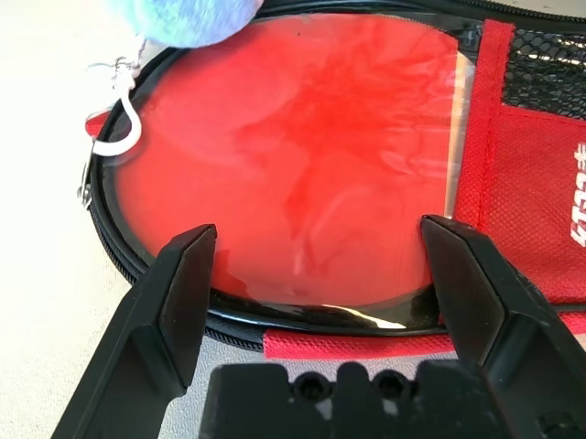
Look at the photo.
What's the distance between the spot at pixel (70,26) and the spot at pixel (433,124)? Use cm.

22.0 centimeters

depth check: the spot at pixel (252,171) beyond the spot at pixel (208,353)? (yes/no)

yes

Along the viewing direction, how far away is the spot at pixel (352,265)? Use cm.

12.4 centimeters

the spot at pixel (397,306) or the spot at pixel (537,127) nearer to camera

the spot at pixel (397,306)

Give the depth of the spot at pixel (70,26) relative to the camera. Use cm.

21.8 centimeters

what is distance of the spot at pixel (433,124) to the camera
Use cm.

14.6 centimeters

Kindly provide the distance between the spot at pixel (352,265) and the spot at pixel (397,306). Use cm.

2.0 centimeters

